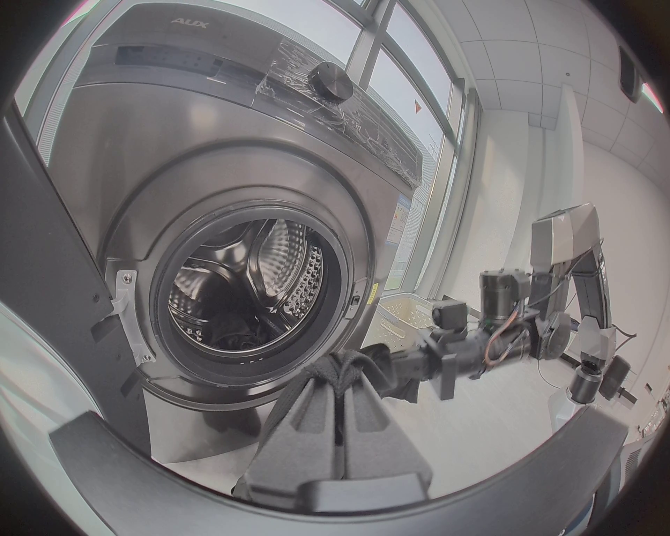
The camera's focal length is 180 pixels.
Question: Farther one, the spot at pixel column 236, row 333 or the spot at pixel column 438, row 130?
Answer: the spot at pixel column 438, row 130

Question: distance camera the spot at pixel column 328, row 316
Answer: about 37.2 centimeters

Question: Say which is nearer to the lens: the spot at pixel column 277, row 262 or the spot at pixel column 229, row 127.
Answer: the spot at pixel column 229, row 127

